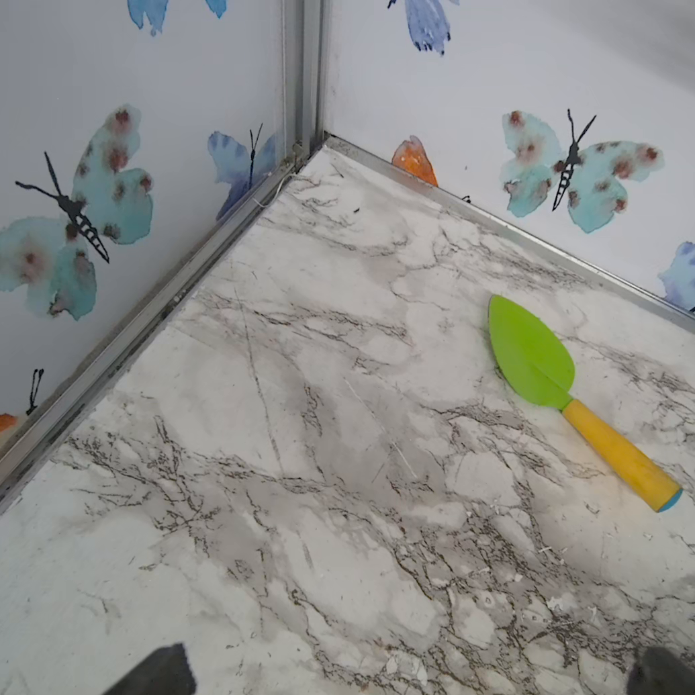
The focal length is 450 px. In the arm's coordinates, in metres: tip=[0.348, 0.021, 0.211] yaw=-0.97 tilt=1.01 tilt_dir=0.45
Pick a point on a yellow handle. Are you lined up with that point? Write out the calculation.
Yellow handle: pixel (630, 462)
Going straight down, the gripper lands at: (325, 679)
Gap right in the image ≈ 0.219 m
Gap up in the image ≈ 0.135 m
Image right, in the arm's axes = (cos(yaw), sin(yaw)) = (cos(-0.97), sin(-0.97)) = (0.565, -0.825)
Image up, in the arm's axes = (-sin(yaw), cos(yaw)) = (0.825, 0.565)
Move = gap right × image right + gap up × image up = 0.219 × (0.565, -0.825) + 0.135 × (0.825, 0.565) = (0.235, -0.104) m
Goal = tip + move = (0.348, 0.021) + (0.235, -0.104) = (0.583, -0.083) m
Distance to move = √(0.235² + (-0.104)²) = 0.257 m
Lined up (within 0.02 m)? 0.257 ≥ 0.02, so no
